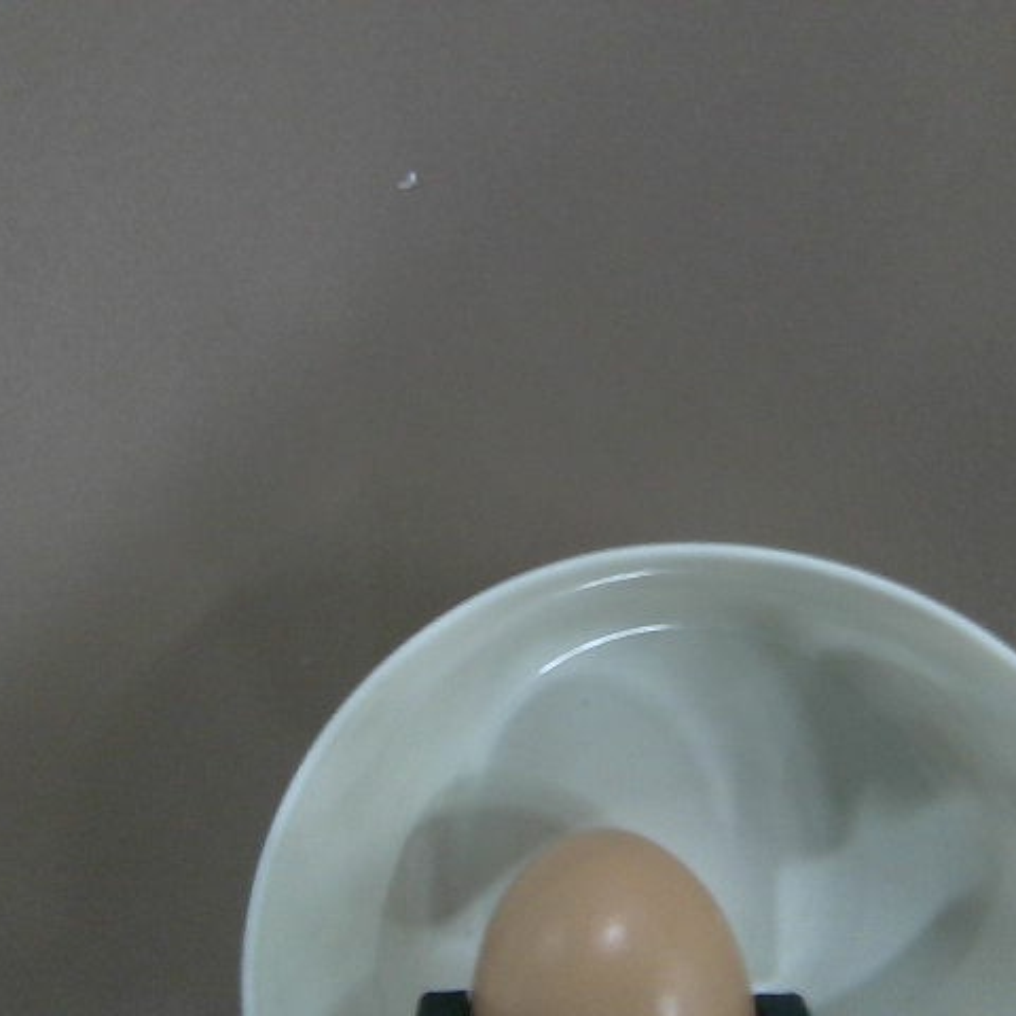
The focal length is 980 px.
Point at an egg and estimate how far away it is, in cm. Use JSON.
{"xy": [606, 930], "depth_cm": 14.5}
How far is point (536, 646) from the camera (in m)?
0.16
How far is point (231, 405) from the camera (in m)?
0.17
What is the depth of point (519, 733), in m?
0.17
